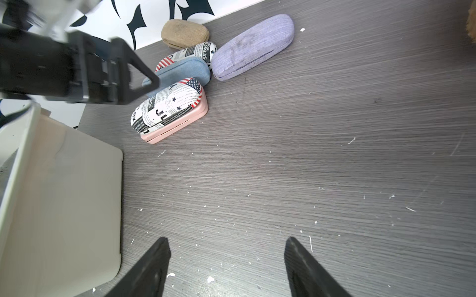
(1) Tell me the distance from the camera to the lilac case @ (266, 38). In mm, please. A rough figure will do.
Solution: The lilac case @ (266, 38) appears at a camera distance of 285 millimeters.
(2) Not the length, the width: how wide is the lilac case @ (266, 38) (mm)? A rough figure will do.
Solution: Edge to edge, the lilac case @ (266, 38) spans 61 millimeters.
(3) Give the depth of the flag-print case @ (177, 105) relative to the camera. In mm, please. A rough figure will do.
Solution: The depth of the flag-print case @ (177, 105) is 299 millimeters.
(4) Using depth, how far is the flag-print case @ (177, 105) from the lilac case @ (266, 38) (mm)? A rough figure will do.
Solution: From the flag-print case @ (177, 105) to the lilac case @ (266, 38) it is 189 millimeters.
